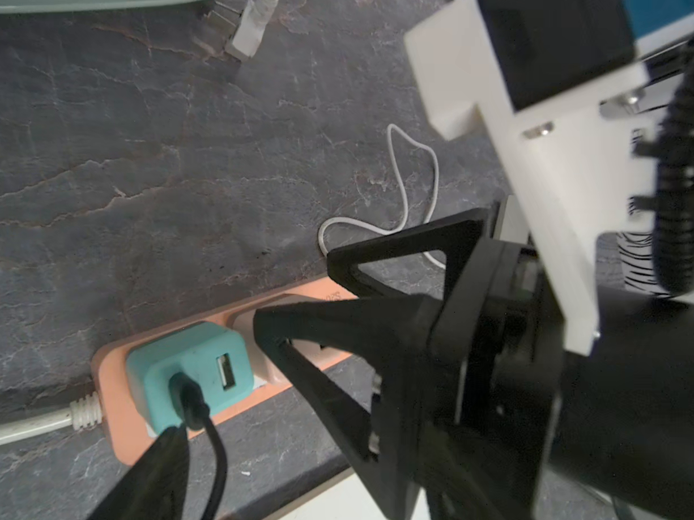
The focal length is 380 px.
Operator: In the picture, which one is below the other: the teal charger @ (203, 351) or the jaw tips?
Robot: the jaw tips
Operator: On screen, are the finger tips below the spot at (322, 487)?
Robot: no
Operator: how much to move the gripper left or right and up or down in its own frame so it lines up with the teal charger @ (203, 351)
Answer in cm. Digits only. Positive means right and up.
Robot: -4.3, -3.2
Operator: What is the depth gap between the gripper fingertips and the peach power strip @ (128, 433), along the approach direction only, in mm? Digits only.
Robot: 53
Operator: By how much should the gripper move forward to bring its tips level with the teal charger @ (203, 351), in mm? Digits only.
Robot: 62
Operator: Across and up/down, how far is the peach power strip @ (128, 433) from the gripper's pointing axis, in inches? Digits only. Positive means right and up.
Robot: -3.2, -2.8
